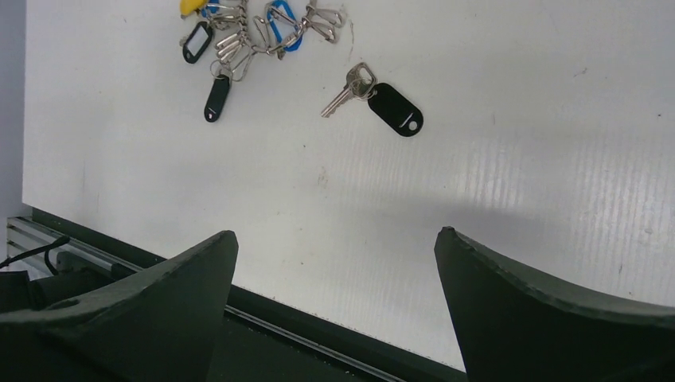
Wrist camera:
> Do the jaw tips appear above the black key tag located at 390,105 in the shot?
No.
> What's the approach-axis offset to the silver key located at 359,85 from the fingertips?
Roughly 147 millimeters.
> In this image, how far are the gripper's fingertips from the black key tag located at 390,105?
Approximately 132 millimeters.
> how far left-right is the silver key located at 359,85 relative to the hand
My estimate is 17 millimeters right.
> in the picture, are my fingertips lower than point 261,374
No.
